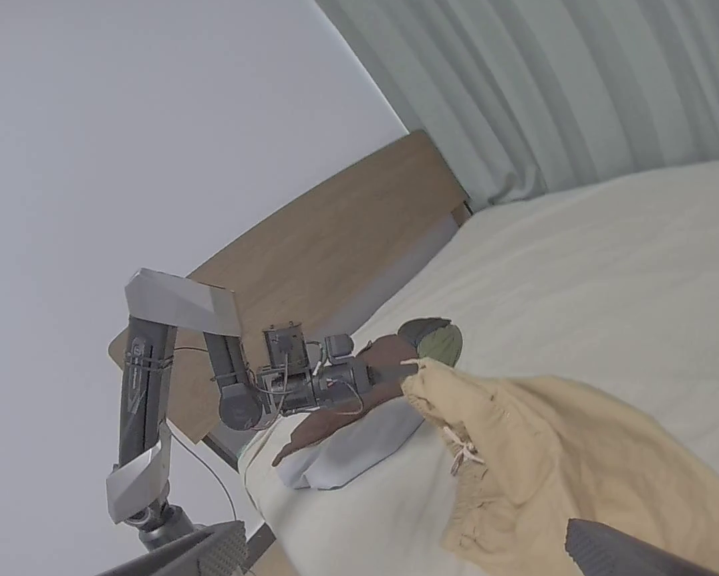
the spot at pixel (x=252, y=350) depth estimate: 107.3 cm.
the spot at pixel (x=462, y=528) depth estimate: 35.4 cm.
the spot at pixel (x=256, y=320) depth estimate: 109.8 cm.
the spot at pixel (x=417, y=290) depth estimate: 117.4 cm.
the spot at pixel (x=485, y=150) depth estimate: 136.4 cm.
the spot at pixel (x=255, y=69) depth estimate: 128.2 cm.
